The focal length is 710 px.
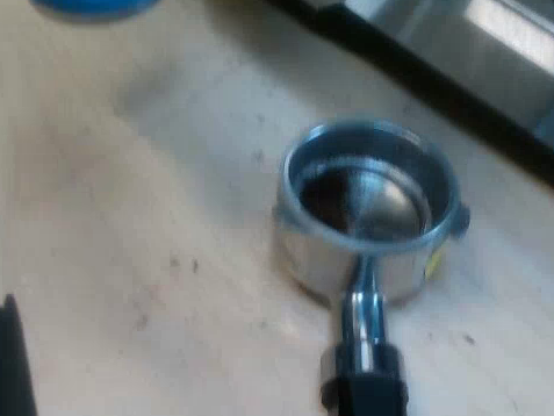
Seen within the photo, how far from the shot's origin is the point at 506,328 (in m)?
0.244

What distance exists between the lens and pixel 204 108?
29.2 cm

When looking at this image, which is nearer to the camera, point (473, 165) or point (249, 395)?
point (249, 395)

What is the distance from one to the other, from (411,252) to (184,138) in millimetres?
111

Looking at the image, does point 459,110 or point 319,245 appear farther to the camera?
point 459,110

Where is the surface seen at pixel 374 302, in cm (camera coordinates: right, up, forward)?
(3.0, -3.0, 22.1)

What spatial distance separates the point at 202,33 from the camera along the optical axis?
31.8 centimetres

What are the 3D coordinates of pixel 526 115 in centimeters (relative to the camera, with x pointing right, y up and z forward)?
(9.4, 3.5, 26.5)

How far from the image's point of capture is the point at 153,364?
22.6cm

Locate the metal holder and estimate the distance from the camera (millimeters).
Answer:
(367, 209), 246 millimeters

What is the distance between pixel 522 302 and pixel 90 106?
18.2 cm

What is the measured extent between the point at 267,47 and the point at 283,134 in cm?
5.2

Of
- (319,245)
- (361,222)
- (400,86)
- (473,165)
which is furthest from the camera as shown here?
(400,86)

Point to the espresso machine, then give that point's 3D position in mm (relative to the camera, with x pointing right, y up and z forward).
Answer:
[487, 19], at (78, 70, 262)

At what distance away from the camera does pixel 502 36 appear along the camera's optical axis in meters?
0.259

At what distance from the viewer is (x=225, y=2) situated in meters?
0.331

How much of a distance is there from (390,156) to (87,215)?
110 millimetres

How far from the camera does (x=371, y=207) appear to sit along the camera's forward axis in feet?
0.809

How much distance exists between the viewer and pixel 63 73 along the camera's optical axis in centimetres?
29.6
